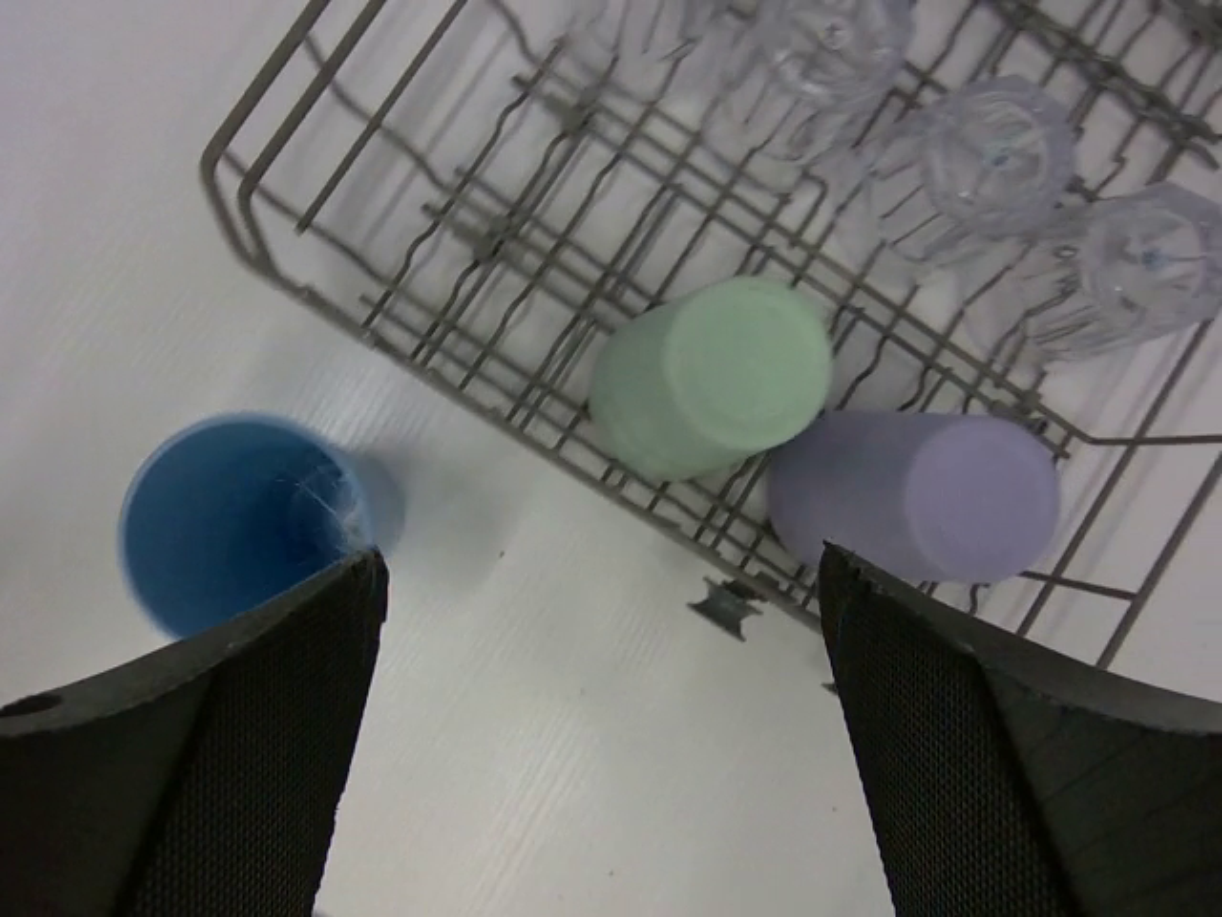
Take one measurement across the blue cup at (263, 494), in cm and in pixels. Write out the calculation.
Real span ≈ 8.5 cm
Edge pixels: (125, 568), (344, 452)
Span in the image = sqrt((344 - 125)^2 + (568 - 452)^2) = 248 px
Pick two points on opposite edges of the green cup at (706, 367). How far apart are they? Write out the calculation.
Real span ≈ 5.9 cm
Edge pixels: (677, 300), (746, 457)
Span in the image = sqrt((746 - 677)^2 + (457 - 300)^2) = 171 px
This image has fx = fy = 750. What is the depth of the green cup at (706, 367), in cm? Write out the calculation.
Distance = focal length * real span / span in the image = 750 * 5.9 / 171 = 25.9 cm
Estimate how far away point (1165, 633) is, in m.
0.42
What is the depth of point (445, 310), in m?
0.38
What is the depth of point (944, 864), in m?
0.09
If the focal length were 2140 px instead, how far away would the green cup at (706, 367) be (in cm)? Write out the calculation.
Distance = focal length * real span / span in the image = 2140 * 5.9 / 171 = 73.8 cm
